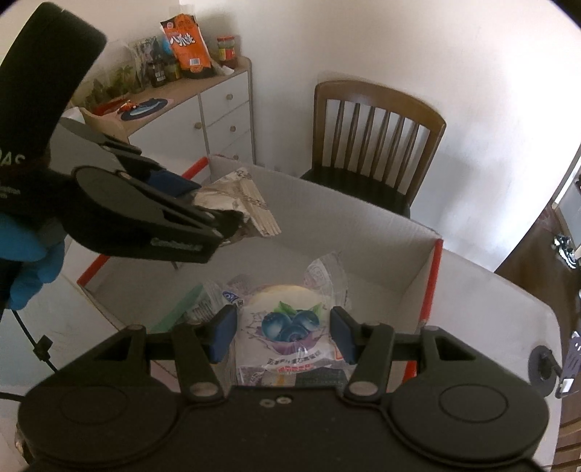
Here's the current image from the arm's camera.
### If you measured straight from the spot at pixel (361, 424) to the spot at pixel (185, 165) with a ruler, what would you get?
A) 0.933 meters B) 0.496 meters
B

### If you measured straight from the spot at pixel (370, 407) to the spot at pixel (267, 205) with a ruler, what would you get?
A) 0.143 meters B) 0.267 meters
B

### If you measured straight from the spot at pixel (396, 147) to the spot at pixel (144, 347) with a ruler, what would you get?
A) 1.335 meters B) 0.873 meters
B

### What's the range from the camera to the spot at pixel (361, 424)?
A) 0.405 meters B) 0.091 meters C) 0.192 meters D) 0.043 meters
D

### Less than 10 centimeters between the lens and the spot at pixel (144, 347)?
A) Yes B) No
A

